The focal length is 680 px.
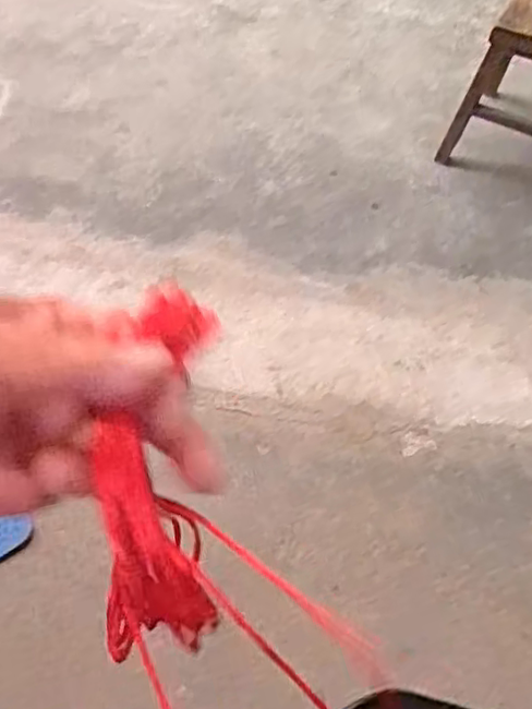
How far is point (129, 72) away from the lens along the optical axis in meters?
1.425

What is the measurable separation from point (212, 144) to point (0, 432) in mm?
1127

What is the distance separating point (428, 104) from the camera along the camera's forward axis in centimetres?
140.1

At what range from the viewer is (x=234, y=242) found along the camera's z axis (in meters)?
1.152

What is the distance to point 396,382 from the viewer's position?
0.949 meters

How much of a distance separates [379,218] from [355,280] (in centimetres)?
16.2

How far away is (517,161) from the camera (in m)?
1.229

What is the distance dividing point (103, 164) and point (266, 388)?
0.610 m

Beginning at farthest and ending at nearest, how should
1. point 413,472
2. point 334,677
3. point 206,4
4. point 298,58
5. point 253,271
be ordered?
point 206,4
point 298,58
point 253,271
point 413,472
point 334,677

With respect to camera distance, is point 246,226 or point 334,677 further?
point 246,226

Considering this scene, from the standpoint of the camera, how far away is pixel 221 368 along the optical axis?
0.950 metres

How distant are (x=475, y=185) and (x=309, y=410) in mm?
605

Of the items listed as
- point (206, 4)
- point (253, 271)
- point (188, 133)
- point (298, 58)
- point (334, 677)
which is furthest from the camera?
point (206, 4)

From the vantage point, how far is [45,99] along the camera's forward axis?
1.446m

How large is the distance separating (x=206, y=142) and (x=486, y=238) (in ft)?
1.831

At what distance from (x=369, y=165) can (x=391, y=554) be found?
76.6 centimetres

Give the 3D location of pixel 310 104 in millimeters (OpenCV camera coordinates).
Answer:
(94, -529, 1384)

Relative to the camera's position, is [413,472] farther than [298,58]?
No

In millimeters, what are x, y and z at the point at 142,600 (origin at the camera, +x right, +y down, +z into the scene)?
(-41, 81, 235)

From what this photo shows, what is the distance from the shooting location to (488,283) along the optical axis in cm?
110.0

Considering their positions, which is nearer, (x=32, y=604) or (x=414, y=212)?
(x=32, y=604)

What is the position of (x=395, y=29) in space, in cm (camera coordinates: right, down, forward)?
(31.6, -79.2, 157.9)

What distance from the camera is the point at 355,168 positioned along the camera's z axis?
4.182 ft
